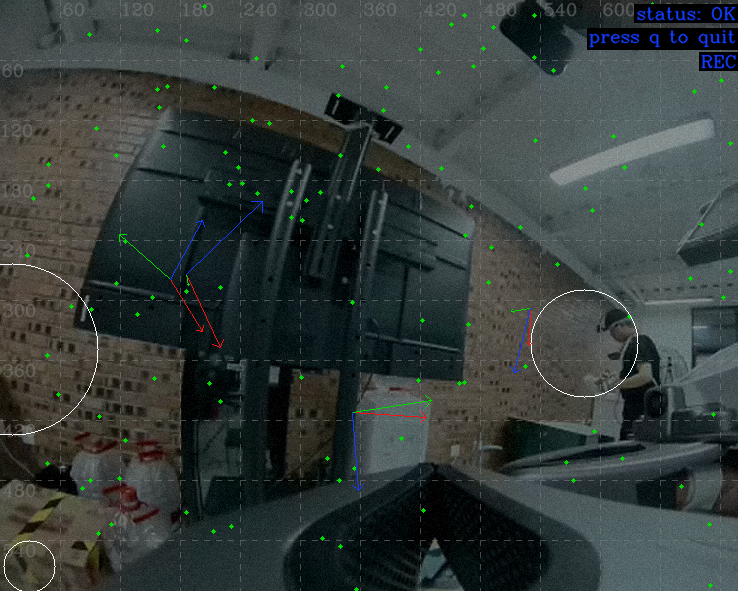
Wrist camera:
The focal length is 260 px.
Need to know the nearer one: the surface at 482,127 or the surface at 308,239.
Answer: surface at 308,239
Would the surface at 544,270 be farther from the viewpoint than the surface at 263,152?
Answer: yes
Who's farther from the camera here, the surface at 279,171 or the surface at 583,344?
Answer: surface at 583,344
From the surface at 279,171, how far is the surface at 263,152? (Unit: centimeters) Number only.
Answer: 8.7
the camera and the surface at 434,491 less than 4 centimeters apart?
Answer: no
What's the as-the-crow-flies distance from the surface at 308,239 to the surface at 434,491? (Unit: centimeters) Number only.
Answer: 68.7
